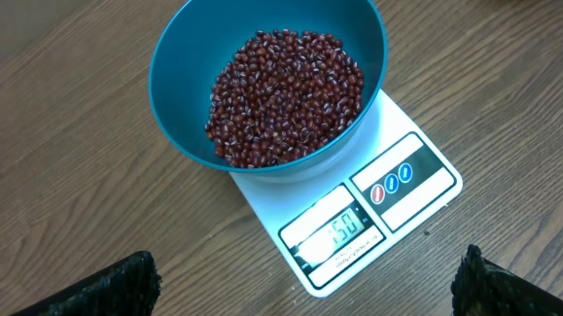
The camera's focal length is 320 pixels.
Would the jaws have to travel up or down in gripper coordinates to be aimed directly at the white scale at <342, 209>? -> Move down.
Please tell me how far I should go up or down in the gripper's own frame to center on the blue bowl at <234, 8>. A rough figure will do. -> It's 7 centimeters up in the gripper's frame.
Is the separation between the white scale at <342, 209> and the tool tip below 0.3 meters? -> yep
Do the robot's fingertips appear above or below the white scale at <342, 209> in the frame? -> In the frame, the robot's fingertips are below the white scale at <342, 209>.
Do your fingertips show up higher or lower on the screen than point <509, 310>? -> In the photo, the fingertips appear higher than point <509, 310>.
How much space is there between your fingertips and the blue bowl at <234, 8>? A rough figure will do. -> The gap is 24 centimeters.
